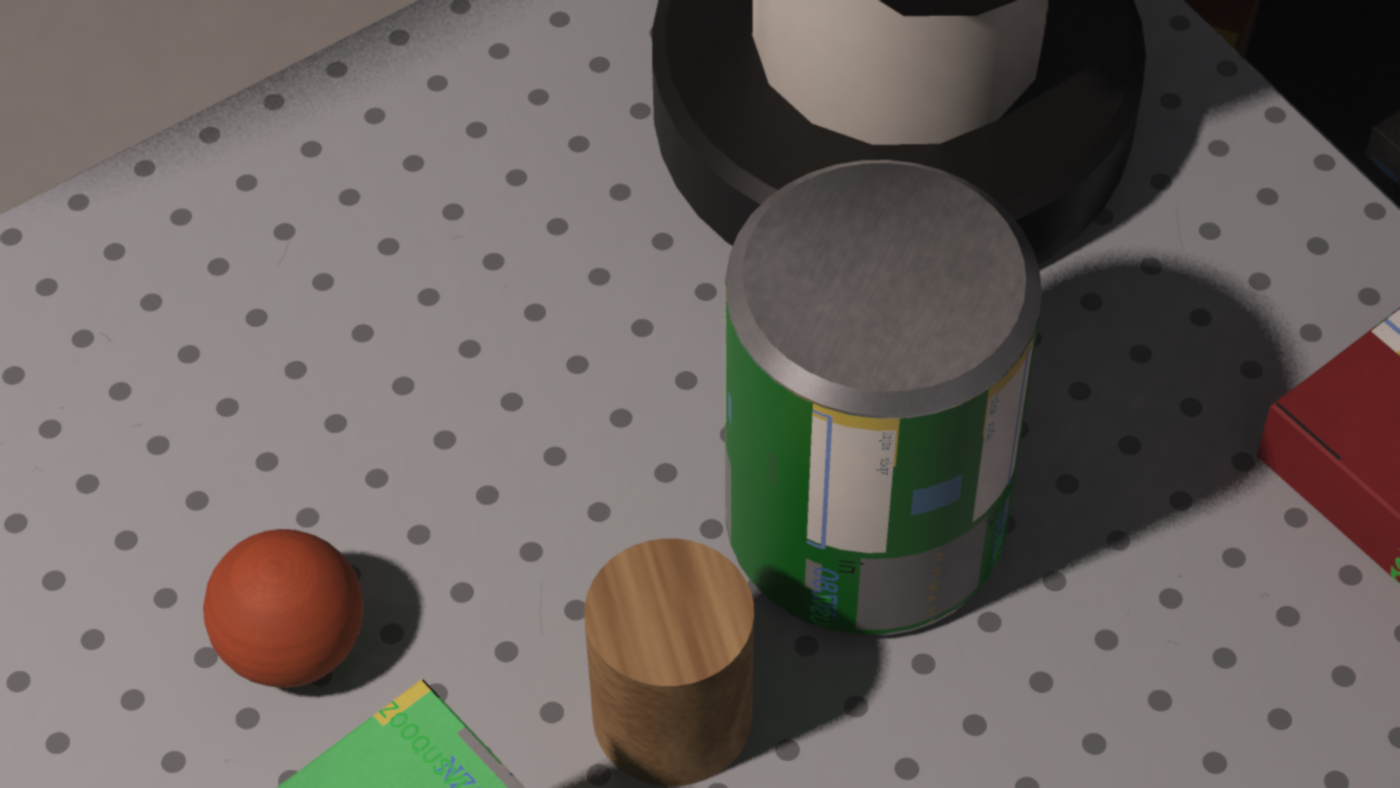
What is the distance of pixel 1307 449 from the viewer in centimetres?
76.4

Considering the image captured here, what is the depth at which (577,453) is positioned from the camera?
789 millimetres

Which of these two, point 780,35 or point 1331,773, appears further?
point 780,35

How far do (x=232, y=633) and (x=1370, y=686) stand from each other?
0.287 m

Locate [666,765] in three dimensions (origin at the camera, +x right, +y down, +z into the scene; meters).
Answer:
(-0.008, 0.091, 0.725)

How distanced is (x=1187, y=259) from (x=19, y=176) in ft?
3.941

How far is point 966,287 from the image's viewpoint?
2.242 ft

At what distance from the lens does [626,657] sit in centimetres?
69.5

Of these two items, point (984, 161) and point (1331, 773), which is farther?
point (984, 161)

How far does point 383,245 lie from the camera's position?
82.9cm

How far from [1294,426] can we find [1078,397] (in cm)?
6.3

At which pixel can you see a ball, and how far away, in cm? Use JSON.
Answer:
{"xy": [283, 608], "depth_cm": 72.1}

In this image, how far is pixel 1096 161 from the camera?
803 mm

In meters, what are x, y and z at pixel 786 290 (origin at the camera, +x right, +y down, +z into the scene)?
(0.020, -0.024, 0.683)

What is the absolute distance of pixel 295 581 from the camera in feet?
2.372

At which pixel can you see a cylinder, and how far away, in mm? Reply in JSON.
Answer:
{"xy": [670, 661], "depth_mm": 694}

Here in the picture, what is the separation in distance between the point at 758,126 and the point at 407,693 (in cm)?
22.1

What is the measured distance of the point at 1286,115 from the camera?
85.2cm

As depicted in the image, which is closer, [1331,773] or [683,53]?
[1331,773]
